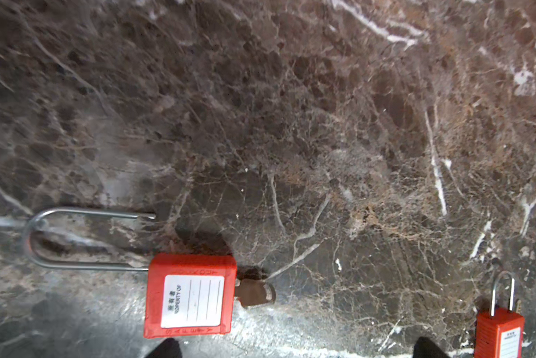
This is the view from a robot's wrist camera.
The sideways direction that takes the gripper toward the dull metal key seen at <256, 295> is left.
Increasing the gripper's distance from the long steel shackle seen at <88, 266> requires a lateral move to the right.
